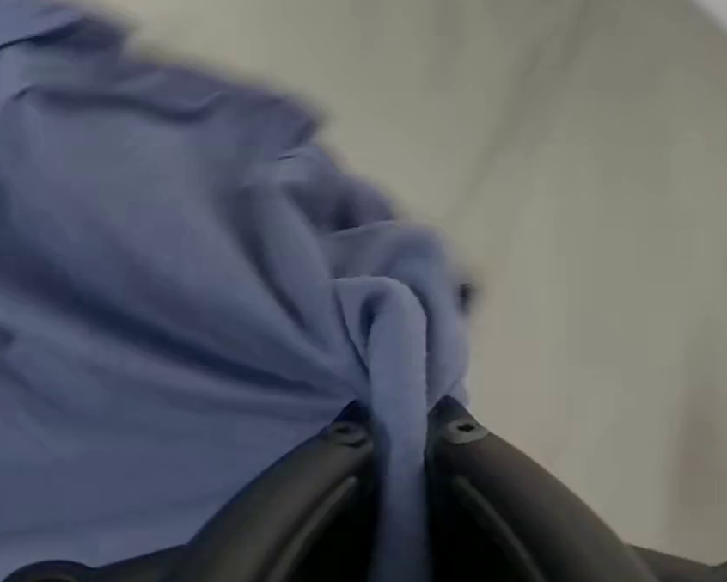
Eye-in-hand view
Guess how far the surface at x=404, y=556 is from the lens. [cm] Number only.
9.4
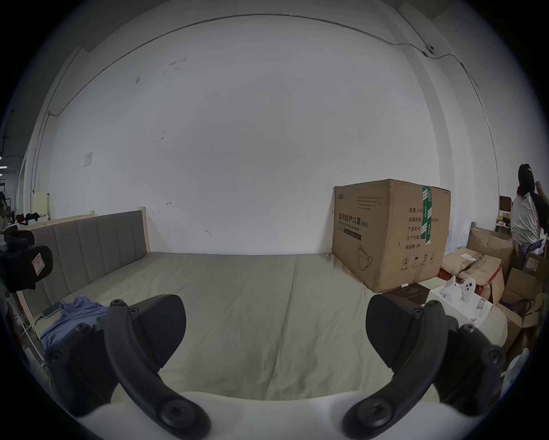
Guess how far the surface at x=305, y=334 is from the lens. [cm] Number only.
40.5
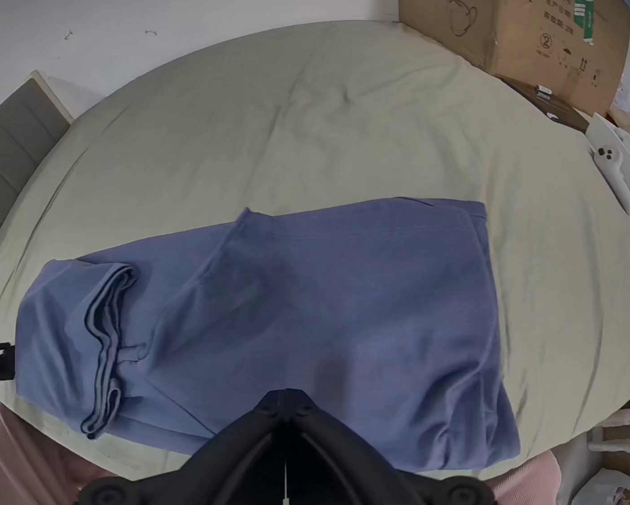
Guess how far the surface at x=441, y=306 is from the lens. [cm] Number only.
12.4
